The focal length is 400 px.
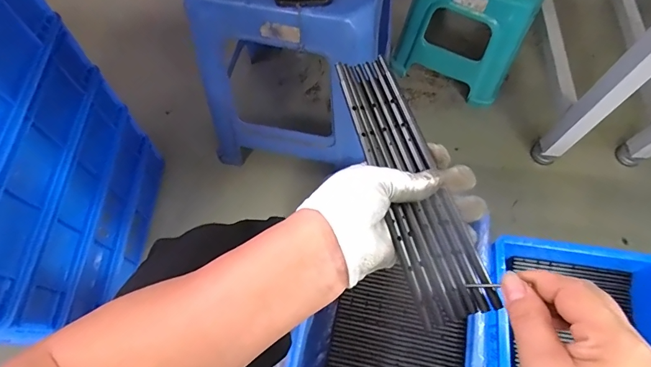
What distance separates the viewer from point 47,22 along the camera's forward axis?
512 millimetres

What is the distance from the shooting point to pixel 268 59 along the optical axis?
39.78 inches

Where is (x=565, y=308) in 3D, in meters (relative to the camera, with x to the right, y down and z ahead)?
(0.144, 0.075, 0.238)

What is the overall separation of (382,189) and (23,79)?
47.4 cm

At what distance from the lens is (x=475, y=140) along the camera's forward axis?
0.939m

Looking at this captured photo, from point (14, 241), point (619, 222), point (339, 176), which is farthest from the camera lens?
point (619, 222)

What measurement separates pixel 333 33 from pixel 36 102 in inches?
15.45

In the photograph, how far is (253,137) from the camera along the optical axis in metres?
0.813

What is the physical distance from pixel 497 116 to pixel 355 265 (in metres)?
0.838

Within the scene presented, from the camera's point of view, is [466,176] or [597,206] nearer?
[466,176]

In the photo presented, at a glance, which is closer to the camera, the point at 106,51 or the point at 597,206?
the point at 597,206

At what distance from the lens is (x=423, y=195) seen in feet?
0.993

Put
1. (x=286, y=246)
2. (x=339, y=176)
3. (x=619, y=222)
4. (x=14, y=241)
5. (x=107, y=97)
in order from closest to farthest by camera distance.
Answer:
(x=286, y=246)
(x=339, y=176)
(x=14, y=241)
(x=107, y=97)
(x=619, y=222)

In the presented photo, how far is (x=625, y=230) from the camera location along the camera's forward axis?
33.37 inches

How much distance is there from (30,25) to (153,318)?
437mm

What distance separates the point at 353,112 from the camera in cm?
33.0

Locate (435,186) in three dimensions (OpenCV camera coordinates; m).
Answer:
(0.085, 0.003, 0.305)

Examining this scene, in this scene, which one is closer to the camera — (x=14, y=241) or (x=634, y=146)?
(x=14, y=241)

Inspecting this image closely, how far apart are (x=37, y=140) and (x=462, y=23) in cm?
103.8

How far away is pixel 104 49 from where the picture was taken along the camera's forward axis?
987 millimetres

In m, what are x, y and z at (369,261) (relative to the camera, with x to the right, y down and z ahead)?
(0.030, 0.054, 0.274)

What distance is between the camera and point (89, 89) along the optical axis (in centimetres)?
60.2

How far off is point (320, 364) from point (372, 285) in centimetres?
17.6
